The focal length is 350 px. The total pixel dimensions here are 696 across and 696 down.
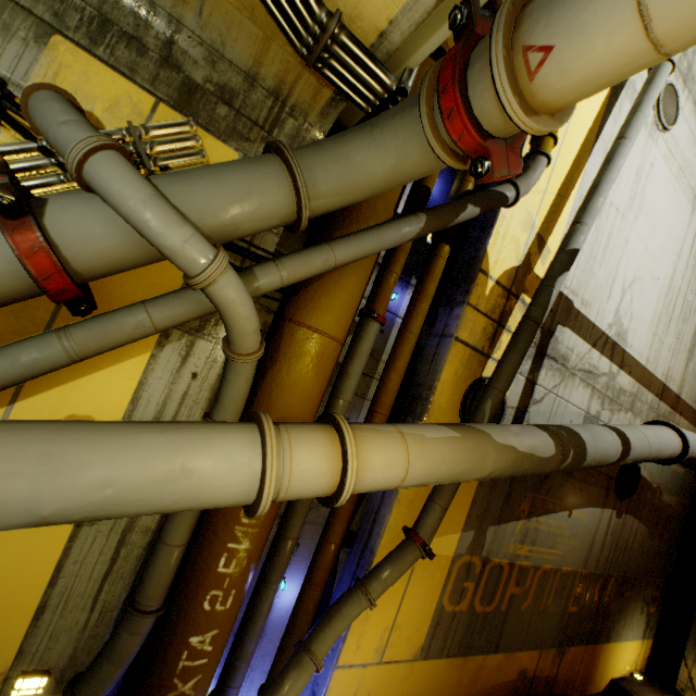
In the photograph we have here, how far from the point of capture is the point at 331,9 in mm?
2213

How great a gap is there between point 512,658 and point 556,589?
1.33 m

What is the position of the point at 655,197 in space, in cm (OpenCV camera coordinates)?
(562, -276, 637)

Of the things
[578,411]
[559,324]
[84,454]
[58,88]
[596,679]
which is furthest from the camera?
[596,679]

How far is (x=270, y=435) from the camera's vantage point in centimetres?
206

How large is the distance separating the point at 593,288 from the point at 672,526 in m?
6.94

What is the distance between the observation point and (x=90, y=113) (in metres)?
2.45

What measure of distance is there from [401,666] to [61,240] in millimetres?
5740

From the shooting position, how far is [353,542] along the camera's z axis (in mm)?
4371

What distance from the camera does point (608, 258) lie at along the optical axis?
19.1ft

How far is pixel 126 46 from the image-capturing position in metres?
2.51

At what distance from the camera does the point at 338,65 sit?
247 centimetres

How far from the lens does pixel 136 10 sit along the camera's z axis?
2.48 m

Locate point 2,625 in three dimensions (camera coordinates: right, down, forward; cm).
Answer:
(-247, 199, 249)

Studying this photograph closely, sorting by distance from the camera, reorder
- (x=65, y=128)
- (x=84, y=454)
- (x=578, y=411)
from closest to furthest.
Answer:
(x=84, y=454) < (x=65, y=128) < (x=578, y=411)

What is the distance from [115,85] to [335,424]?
2.89 meters

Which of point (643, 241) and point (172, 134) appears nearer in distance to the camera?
point (172, 134)

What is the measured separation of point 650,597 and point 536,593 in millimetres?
4868

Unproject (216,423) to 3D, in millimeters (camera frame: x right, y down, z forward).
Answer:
(-798, 460, 2119)

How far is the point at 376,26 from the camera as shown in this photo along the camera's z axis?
221 cm

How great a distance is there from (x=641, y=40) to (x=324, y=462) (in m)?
2.44

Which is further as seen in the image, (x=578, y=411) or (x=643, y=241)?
(x=643, y=241)

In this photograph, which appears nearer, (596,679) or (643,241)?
(643,241)
